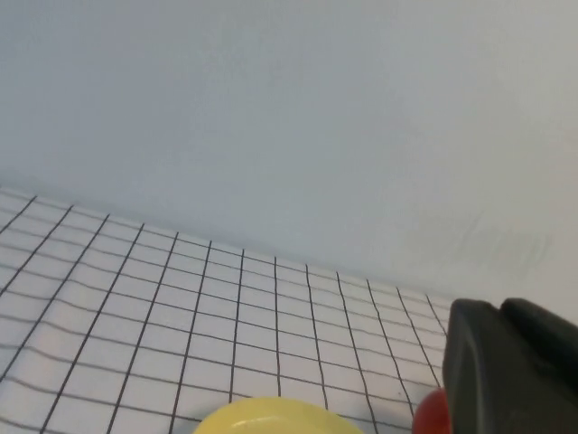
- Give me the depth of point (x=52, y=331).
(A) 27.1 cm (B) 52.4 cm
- B
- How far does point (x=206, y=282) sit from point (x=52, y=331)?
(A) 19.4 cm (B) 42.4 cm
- A
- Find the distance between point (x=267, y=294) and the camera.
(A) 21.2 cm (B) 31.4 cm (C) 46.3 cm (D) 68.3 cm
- D
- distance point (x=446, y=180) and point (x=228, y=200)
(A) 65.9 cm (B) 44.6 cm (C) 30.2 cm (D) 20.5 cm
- C
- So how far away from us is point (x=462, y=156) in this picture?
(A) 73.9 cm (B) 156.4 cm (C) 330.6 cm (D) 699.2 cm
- A
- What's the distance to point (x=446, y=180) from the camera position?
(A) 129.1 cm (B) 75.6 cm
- B
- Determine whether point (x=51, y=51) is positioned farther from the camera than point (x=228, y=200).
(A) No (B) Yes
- A
